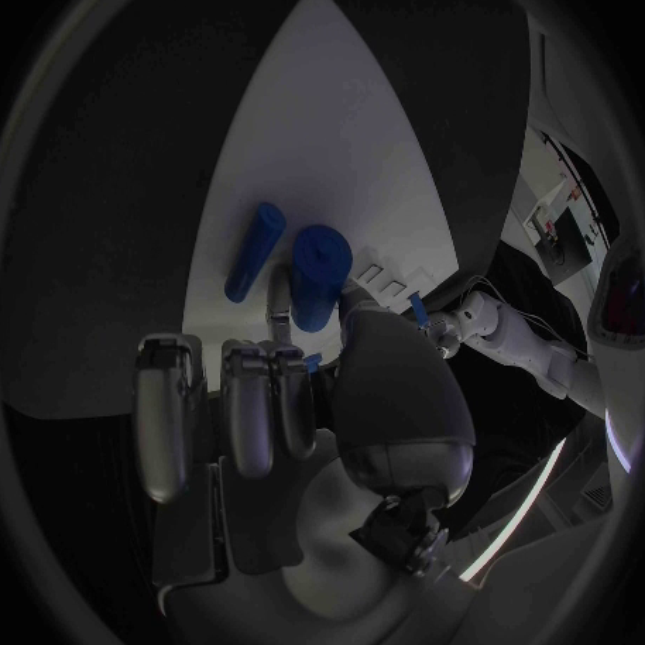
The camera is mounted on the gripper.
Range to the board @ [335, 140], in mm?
64 mm.

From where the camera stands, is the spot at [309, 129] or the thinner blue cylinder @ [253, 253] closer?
The spot at [309, 129].

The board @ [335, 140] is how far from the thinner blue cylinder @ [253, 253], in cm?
5.3 cm.

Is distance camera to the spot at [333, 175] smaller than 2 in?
No.

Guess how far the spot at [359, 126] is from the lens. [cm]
6.1 cm.

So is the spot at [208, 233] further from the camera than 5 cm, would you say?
Yes.

